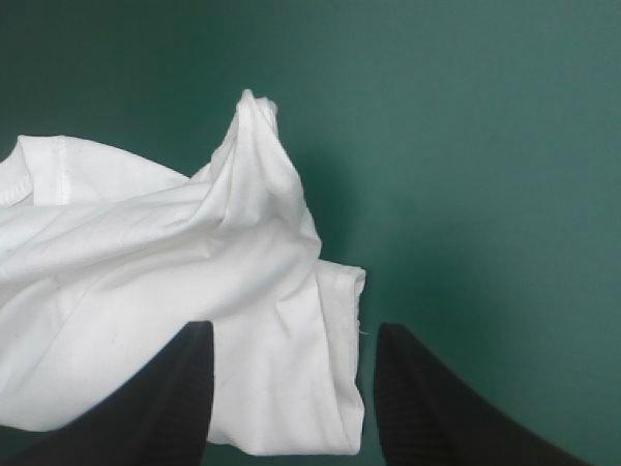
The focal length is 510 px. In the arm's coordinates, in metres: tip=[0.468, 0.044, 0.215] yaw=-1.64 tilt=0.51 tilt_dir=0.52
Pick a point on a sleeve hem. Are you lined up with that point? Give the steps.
Sleeve hem: pixel (352, 312)
Spot straight below the gripper: (370, 306)
Offset right in the picture ~ -0.008 m
Offset up in the picture ~ -0.003 m
Picture right, in the arm's axes = (cos(yaw), sin(yaw)) = (cos(-1.64), sin(-1.64)) = (-0.069, -0.998)
Picture up, in the arm's axes = (-sin(yaw), cos(yaw)) = (0.998, -0.069)
Move = offset right * picture right + offset up * picture up = -0.008 * (-0.069, -0.998) + (-0.003) * (0.998, -0.069) = (-0.002, 0.008) m
Goal = tip + move = (0.468, 0.044) + (-0.002, 0.008) = (0.466, 0.052) m
Length of the move = sqrt((-0.002)**2 + 0.008**2) = 0.008 m
Lined up (within 0.02 m)? 0.008 < 0.02, so yes
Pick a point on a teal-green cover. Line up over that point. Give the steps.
Teal-green cover: pixel (476, 155)
Spot straight below the gripper: (370, 306)
Offset right in the picture ~ 0.048 m
Offset up in the picture ~ 0.072 m
Picture right, in the arm's axes = (cos(yaw), sin(yaw)) = (cos(-1.64), sin(-1.64)) = (-0.069, -0.998)
Picture up, in the arm's axes = (-sin(yaw), cos(yaw)) = (0.998, -0.069)
Move = offset right * picture right + offset up * picture up = 0.048 * (-0.069, -0.998) + 0.072 * (0.998, -0.069) = (0.069, -0.053) m
Goal = tip + move = (0.468, 0.044) + (0.069, -0.053) = (0.537, -0.009) m
Length of the move = sqrt(0.069**2 + (-0.053)**2) = 0.087 m
Lined up before moving (within 0.02 m)? 0.087 >= 0.02, so no
